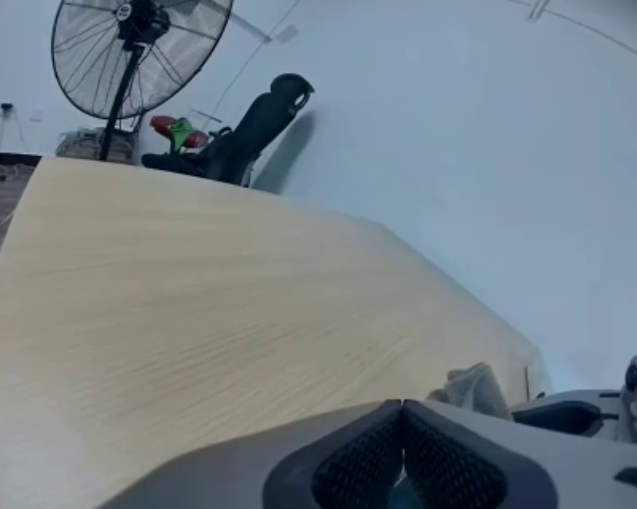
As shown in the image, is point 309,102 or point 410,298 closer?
point 410,298

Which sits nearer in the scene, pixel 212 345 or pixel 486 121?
pixel 212 345

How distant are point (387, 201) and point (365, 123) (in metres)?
0.461

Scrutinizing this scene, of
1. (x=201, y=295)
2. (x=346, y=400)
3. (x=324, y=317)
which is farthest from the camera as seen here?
(x=324, y=317)

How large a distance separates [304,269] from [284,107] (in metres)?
1.178

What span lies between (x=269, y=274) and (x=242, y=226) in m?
0.120

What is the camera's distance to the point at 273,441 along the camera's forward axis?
0.074 metres

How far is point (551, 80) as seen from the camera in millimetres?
580

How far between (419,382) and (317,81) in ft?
5.744

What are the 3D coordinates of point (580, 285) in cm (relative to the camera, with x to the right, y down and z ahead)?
(88.8, 8.8, 50.8)

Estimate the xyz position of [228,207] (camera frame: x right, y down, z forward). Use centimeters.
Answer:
(-15.6, -8.0, 42.8)

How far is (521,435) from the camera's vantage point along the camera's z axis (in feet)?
0.156

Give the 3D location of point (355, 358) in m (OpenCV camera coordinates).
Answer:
(0.035, 0.109, 0.237)

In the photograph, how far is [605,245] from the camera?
1.479 feet

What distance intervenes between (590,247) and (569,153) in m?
0.376

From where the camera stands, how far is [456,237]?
33.43 inches

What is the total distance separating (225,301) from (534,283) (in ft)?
3.066

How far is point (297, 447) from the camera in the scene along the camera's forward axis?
69mm

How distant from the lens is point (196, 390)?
5.89 inches

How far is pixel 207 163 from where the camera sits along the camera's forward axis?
1.310 m

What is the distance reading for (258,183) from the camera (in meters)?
1.740

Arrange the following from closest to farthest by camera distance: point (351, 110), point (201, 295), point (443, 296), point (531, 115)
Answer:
point (201, 295)
point (443, 296)
point (531, 115)
point (351, 110)

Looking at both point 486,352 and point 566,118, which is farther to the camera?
point 566,118
